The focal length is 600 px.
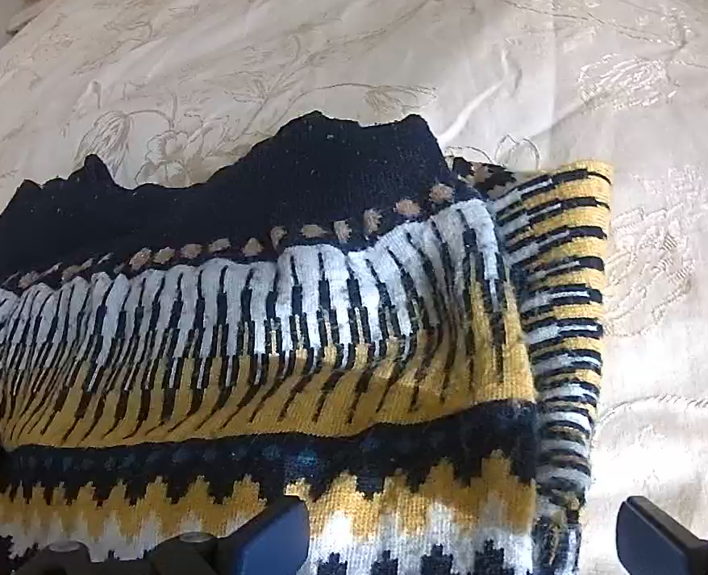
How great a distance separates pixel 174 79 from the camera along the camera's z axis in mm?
435

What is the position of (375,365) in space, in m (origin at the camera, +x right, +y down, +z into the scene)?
(0.007, 0.027, 0.210)

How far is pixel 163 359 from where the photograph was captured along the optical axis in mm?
240

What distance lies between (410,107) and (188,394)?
0.191 metres

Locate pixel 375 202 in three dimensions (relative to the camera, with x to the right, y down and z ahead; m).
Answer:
(0.009, -0.037, 0.258)

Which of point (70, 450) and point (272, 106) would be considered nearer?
point (70, 450)

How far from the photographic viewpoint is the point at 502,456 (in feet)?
0.508

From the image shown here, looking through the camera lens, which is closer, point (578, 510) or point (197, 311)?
point (578, 510)

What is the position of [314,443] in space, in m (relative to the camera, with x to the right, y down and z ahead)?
(-0.014, 0.051, 0.193)

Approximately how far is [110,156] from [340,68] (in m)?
0.163

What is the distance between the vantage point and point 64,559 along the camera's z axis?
0.258 feet

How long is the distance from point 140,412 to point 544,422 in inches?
6.21

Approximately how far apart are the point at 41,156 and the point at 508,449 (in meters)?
0.416

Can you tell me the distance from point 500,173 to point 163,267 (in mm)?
159

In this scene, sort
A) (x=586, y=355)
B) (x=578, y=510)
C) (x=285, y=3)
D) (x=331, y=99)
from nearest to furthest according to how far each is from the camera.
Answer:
(x=578, y=510)
(x=586, y=355)
(x=331, y=99)
(x=285, y=3)

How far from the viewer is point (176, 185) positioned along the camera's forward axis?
35.6cm

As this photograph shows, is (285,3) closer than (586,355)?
No

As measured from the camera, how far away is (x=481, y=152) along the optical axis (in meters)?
0.278

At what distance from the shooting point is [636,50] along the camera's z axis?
29.9cm

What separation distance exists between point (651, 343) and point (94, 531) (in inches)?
8.57

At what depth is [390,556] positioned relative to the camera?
0.515 feet

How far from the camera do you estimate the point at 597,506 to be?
6.24 inches

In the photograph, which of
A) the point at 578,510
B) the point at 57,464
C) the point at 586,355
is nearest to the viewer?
the point at 578,510
